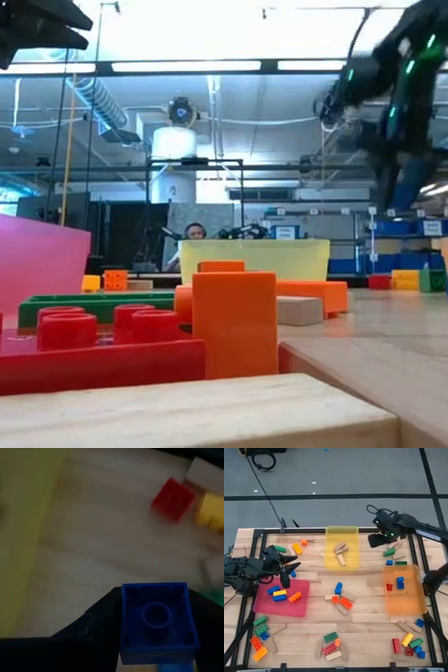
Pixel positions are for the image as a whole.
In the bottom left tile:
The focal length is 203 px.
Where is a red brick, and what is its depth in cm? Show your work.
Location: (172, 499)
Edges: (162, 516), (184, 485)
Apparent size = sqrt((184 - 162)^2 + (516 - 485)^2) = 38 px
True size: about 3.5 cm
Depth = focal length * true size / apparent size = 203 * 3.5 / 38 = 18.7 cm
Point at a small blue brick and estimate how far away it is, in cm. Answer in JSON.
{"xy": [157, 619], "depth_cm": 9.1}
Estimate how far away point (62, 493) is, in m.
0.217
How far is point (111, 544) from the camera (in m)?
0.219
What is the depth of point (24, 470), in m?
0.214
